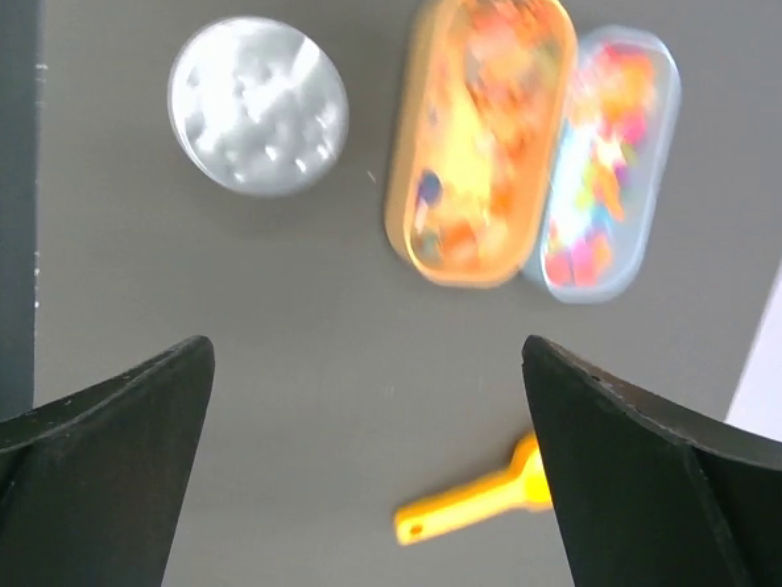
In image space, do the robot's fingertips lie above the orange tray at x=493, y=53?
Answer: no
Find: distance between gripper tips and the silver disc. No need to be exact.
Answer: 6 inches
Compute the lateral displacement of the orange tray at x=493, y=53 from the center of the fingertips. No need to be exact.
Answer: 3 inches right
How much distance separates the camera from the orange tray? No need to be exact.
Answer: 13 inches
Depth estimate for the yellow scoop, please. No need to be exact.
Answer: 18 inches
